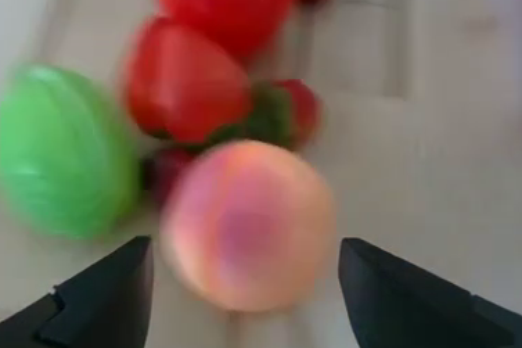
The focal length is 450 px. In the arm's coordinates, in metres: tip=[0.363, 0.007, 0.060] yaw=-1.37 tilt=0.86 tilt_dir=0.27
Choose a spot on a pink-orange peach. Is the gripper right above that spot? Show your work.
Pink-orange peach: at (248, 241)
Where the gripper would land: (249, 283)
Offset right in the picture ≈ 0.001 m
Offset up in the picture ≈ 0.010 m
Picture right, in the arm's axes = (cos(yaw), sin(yaw)) = (cos(-1.37), sin(-1.37)) = (0.199, -0.980)
Picture up, in the arm's axes = (-sin(yaw), cos(yaw)) = (0.980, 0.199)
Move = offset right × picture right + offset up × picture up = 0.001 × (0.199, -0.980) + 0.010 × (0.980, 0.199) = (0.010, 0.001) m
Goal = tip + move = (0.363, 0.007) + (0.010, 0.001) = (0.373, 0.008) m
Distance to move = √(0.010² + 0.001²) = 0.010 m
Lined up (within 0.02 m)? 0.010 < 0.02, so yes
